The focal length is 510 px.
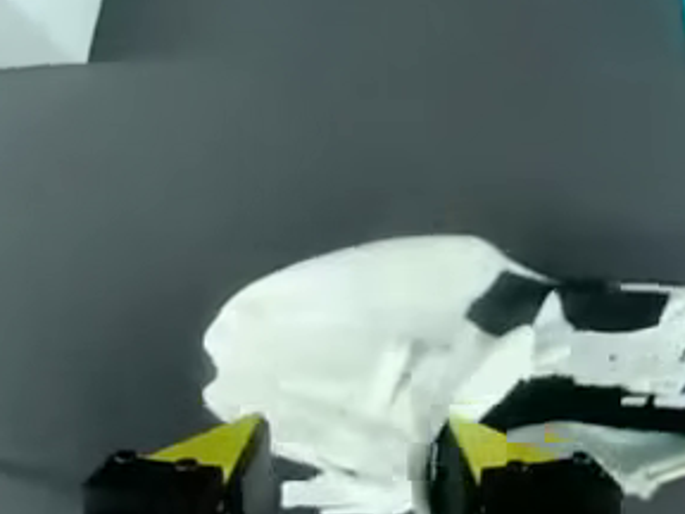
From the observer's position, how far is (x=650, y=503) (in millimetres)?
260

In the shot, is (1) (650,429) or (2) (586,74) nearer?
(1) (650,429)

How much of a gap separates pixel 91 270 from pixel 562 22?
0.986 ft

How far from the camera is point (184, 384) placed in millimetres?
254

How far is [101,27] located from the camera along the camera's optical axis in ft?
0.808

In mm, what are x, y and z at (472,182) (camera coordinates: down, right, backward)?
(-38, 67, -251)

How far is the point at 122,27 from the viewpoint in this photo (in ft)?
0.808

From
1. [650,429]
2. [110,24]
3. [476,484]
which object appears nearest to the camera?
[476,484]

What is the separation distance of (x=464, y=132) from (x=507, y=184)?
0.035 meters

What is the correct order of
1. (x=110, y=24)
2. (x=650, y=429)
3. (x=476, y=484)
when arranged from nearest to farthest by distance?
(x=476, y=484)
(x=650, y=429)
(x=110, y=24)

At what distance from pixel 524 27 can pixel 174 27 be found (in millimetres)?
196

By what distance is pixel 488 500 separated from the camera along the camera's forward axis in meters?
0.082

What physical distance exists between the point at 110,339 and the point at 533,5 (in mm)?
303

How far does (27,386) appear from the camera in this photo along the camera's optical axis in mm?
254

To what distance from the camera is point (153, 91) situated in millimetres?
248

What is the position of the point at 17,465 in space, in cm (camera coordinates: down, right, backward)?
(13.8, -21.0, -25.6)

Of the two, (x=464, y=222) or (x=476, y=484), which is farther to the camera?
(x=464, y=222)

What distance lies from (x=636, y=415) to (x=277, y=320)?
18.6 centimetres

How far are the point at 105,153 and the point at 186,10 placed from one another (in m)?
0.091

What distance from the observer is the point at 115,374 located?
254mm

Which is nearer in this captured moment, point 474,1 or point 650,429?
point 650,429

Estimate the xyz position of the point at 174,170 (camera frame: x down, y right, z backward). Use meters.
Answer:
(-0.044, -0.088, -0.250)

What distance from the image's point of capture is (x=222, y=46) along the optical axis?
0.812ft
